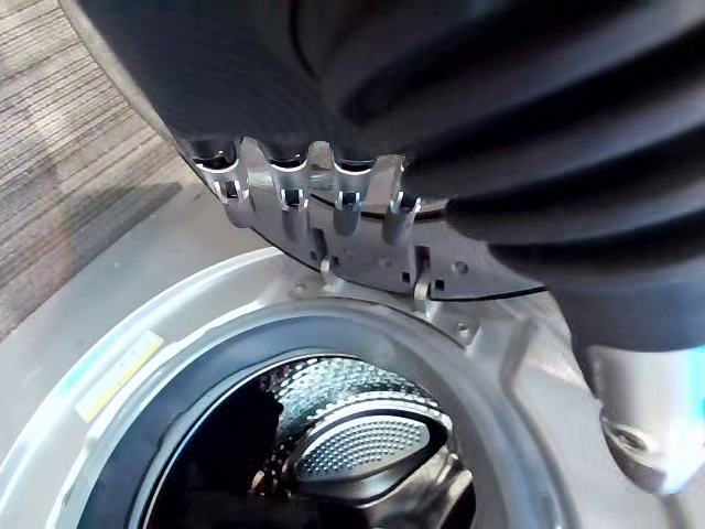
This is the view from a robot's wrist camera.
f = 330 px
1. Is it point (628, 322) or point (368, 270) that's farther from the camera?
point (368, 270)
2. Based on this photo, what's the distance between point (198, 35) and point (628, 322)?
10.1 centimetres
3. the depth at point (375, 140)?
7.2 centimetres
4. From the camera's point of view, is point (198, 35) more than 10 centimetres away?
nope
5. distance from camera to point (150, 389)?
30.6 centimetres
